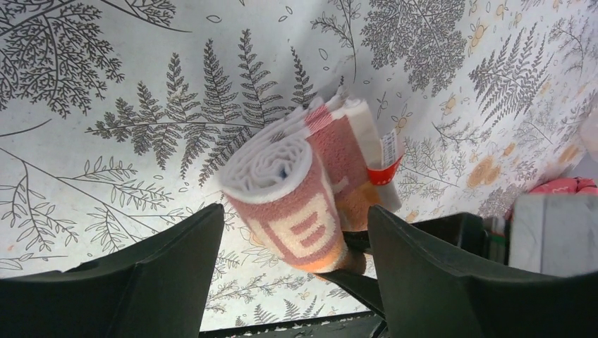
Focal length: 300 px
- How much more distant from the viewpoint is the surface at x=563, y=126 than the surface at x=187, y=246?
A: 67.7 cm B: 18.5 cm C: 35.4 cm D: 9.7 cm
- C: 35.4 cm
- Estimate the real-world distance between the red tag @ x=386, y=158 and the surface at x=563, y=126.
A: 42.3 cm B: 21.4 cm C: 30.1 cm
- A: 42.3 cm
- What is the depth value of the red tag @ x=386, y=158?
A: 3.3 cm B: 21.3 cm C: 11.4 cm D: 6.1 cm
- B: 21.3 cm
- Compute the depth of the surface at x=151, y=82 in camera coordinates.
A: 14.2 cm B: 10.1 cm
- A: 14.2 cm
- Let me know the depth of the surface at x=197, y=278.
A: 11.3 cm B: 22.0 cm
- A: 11.3 cm
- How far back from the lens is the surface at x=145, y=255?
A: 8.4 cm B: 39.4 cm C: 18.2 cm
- A: 8.4 cm
